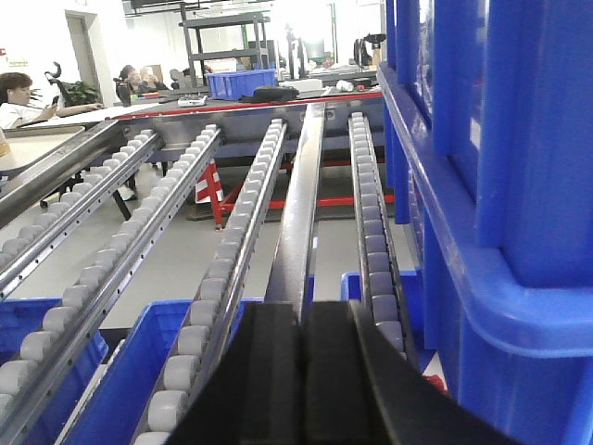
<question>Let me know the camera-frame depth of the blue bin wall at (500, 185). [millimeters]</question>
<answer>Maybe 178 millimeters.</answer>
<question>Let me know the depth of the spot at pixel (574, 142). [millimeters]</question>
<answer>Maybe 154 millimeters.</answer>
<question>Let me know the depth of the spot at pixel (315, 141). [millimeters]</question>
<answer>Maybe 882 millimeters.</answer>
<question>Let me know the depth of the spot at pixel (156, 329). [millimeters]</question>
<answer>Maybe 1229 millimeters.</answer>
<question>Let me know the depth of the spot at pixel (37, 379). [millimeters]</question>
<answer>Maybe 407 millimeters.</answer>
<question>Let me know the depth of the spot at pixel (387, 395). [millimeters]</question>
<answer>Maybe 77 millimeters.</answer>
